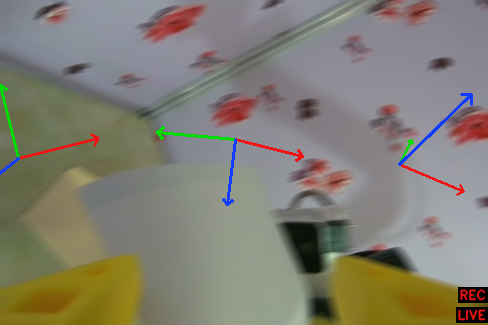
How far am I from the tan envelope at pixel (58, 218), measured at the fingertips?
395 millimetres
